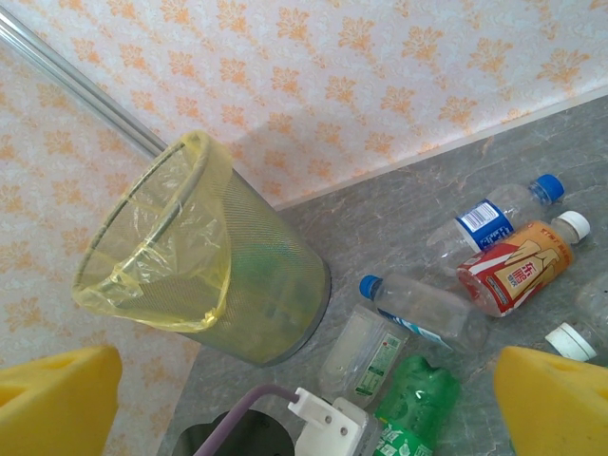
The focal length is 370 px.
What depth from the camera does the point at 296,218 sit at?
77.4 centimetres

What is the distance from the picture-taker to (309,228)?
0.720 metres

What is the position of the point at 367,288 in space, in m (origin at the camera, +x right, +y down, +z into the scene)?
(0.076, 0.082, 0.479)

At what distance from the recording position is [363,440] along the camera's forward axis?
286 millimetres

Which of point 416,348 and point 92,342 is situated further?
point 92,342

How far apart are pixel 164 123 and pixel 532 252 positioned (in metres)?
0.705

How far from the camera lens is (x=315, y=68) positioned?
59.2 cm

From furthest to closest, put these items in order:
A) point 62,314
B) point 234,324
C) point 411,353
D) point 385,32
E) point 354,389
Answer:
point 62,314, point 385,32, point 234,324, point 411,353, point 354,389

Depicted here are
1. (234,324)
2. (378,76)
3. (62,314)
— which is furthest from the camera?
(62,314)

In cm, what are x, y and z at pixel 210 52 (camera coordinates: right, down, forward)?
(-16.2, -28.7, 61.5)

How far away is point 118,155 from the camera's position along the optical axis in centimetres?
76.4

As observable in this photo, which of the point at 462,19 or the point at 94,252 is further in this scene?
the point at 94,252

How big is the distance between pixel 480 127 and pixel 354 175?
0.246m

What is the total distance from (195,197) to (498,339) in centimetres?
34.9

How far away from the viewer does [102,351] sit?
0.086 metres

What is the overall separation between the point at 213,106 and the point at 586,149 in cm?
59.6

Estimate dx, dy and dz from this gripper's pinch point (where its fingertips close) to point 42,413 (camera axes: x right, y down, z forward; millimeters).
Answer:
(-49, -1, -26)

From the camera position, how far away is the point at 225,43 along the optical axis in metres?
0.596

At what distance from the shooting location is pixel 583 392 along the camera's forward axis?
0.067m

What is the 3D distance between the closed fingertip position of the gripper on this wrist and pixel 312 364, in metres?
0.453

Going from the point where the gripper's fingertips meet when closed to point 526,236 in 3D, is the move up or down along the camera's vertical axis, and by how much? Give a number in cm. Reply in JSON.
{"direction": "up", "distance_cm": 2.4}

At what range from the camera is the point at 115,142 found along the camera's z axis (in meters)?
0.767

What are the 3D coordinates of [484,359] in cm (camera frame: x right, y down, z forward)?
(18.0, 13.7, 37.5)

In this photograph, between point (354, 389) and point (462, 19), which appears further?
point (462, 19)

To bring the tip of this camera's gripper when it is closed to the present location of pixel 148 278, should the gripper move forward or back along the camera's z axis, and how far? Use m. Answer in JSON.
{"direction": "forward", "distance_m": 0.276}

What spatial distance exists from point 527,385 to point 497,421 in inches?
12.60

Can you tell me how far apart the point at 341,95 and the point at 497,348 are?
0.442m
